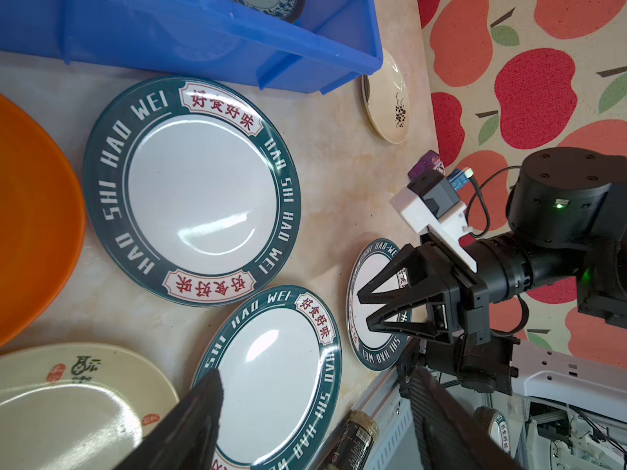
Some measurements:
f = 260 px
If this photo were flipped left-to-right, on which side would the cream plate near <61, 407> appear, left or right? right
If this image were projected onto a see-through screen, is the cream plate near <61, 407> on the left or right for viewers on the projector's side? left
